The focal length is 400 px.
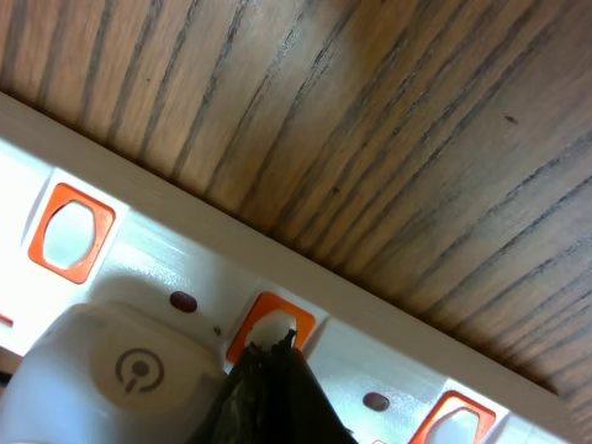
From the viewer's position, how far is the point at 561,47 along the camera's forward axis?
3.17 inches

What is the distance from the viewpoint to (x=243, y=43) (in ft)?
0.29

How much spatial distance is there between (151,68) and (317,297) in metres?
0.07

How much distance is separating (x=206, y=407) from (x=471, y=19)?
0.09 metres

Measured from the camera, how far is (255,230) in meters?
0.11

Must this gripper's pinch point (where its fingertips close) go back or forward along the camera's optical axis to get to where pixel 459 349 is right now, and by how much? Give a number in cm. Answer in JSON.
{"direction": "forward", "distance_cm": 2.0}

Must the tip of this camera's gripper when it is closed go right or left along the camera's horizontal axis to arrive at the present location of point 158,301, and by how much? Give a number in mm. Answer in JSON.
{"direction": "left", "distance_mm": 29}

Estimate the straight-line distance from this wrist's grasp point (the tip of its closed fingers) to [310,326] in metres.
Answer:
0.01

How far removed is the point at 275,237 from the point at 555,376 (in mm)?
94

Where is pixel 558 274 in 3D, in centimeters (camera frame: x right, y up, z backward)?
(6.7, -1.3, -10.5)

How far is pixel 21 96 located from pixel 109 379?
0.08 metres

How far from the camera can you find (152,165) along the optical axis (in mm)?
106

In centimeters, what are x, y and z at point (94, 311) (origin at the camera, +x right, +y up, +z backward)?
(-4.3, -1.9, -8.4)

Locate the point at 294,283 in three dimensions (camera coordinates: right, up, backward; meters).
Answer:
(-0.001, -0.015, -0.101)

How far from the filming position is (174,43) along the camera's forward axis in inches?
3.55

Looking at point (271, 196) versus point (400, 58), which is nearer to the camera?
point (400, 58)

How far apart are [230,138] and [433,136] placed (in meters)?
0.05

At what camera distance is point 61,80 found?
9.8cm

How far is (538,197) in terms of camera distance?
96mm

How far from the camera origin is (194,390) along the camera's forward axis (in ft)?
0.27

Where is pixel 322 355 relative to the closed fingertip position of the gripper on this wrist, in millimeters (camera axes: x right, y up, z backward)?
(11, 1, -6)

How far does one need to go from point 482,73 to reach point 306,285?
6.2 centimetres

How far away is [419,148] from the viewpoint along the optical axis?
9.4cm
